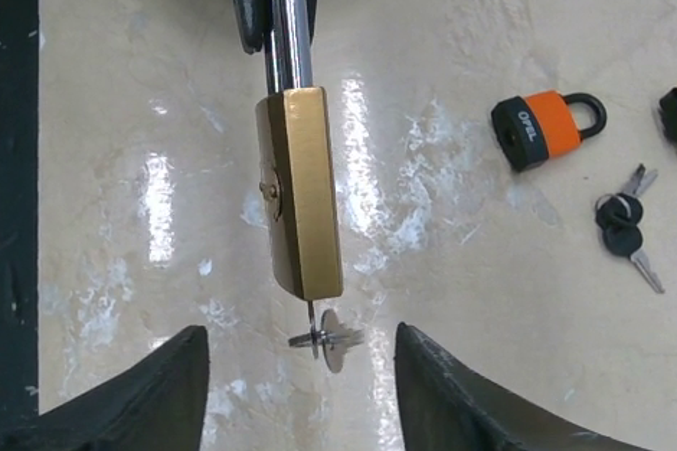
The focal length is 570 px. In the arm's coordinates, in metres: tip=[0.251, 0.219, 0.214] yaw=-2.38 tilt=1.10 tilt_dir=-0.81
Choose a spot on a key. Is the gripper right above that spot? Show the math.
Key: pixel (622, 242)
Where the gripper would land: (301, 373)
Error right in the picture ≈ 0.200 m
Error up in the picture ≈ 0.079 m
Picture right, in the arm's axes = (cos(yaw), sin(yaw)) = (cos(-2.38), sin(-2.38)) = (-0.724, -0.690)
Picture up, in the arm's axes = (-sin(yaw), cos(yaw)) = (0.690, -0.724)
Move = error right × picture right + error up × picture up = 0.200 × (-0.724, -0.690) + 0.079 × (0.690, -0.724) = (-0.090, -0.195) m
Target = tip + move = (0.251, 0.219) + (-0.090, -0.195) = (0.161, 0.024) m
Distance to move = √((-0.090)² + (-0.195)²) = 0.215 m
Lined up (within 0.02 m)? 0.215 ≥ 0.02, so no
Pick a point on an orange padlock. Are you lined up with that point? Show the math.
Orange padlock: pixel (536, 130)
Where the gripper would land: (301, 373)
Error right in the picture ≈ 0.145 m
Error up in the picture ≈ 0.148 m
Picture right, in the arm's axes = (cos(yaw), sin(yaw)) = (cos(-2.38), sin(-2.38)) = (-0.724, -0.690)
Picture up, in the arm's axes = (-sin(yaw), cos(yaw)) = (0.690, -0.724)
Move = error right × picture right + error up × picture up = 0.145 × (-0.724, -0.690) + 0.148 × (0.690, -0.724) = (-0.003, -0.207) m
Target = tip + move = (0.251, 0.219) + (-0.003, -0.207) = (0.248, 0.012) m
Distance to move = √((-0.003)² + (-0.207)²) = 0.207 m
Lined up (within 0.02 m)? 0.207 ≥ 0.02, so no
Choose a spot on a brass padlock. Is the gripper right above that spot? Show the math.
Brass padlock: pixel (293, 127)
Where the gripper would land: (301, 373)
Error right in the picture ≈ -0.002 m
Error up in the picture ≈ 0.039 m
Picture right, in the arm's axes = (cos(yaw), sin(yaw)) = (cos(-2.38), sin(-2.38)) = (-0.724, -0.690)
Picture up, in the arm's axes = (-sin(yaw), cos(yaw)) = (0.690, -0.724)
Move = error right × picture right + error up × picture up = -0.002 × (-0.724, -0.690) + 0.039 × (0.690, -0.724) = (0.028, -0.027) m
Target = tip + move = (0.251, 0.219) + (0.028, -0.027) = (0.279, 0.192) m
Distance to move = √(0.028² + (-0.027)²) = 0.039 m
Lined up (within 0.02 m)? 0.039 ≥ 0.02, so no
